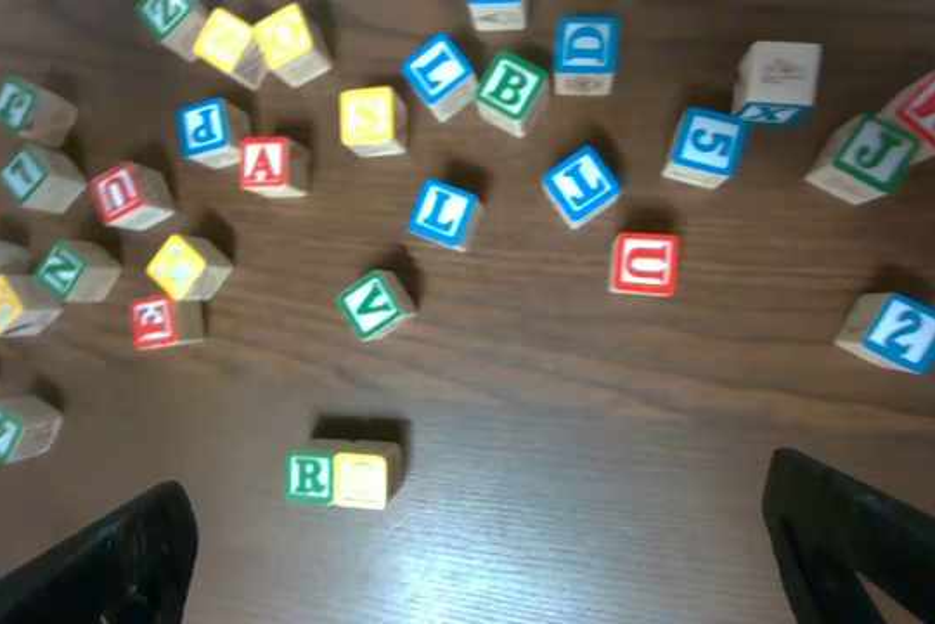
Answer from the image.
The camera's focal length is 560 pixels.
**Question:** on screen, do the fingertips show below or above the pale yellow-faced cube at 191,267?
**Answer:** Below.

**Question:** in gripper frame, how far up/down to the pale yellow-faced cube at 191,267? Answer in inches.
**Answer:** 1.8 inches down.

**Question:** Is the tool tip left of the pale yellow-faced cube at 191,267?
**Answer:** No.

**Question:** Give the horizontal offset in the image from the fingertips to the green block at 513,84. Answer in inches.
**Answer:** 1.0 inches right.

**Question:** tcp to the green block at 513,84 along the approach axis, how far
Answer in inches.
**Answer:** 9.8 inches.

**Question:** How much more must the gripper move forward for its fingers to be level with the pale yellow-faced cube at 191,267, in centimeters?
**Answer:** 24.0 centimeters.

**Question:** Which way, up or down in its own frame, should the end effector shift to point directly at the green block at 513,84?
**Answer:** Up.

